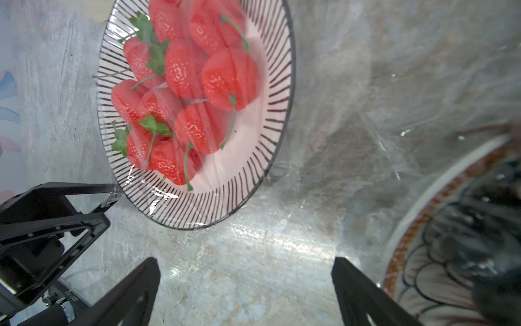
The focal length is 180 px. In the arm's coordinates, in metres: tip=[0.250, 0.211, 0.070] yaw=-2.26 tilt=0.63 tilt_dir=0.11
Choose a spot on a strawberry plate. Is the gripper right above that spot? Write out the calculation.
Strawberry plate: at (225, 173)
Where the gripper would land: (285, 226)
Error right in the image ≈ -0.047 m
Error up in the image ≈ 0.039 m
Image right, in the arm's axes = (cos(yaw), sin(yaw)) = (cos(-2.26), sin(-2.26)) = (-0.636, -0.772)
Image up, in the arm's axes = (-sin(yaw), cos(yaw)) = (0.772, -0.636)
Move = error right × image right + error up × image up = -0.047 × (-0.636, -0.772) + 0.039 × (0.772, -0.636) = (0.060, 0.011) m
New position = tip + move = (0.250, 0.211) + (0.060, 0.011) = (0.310, 0.222) m
Distance to move = √(0.060² + 0.011²) = 0.061 m
Lined up (within 0.02 m)? 0.061 ≥ 0.02, so no
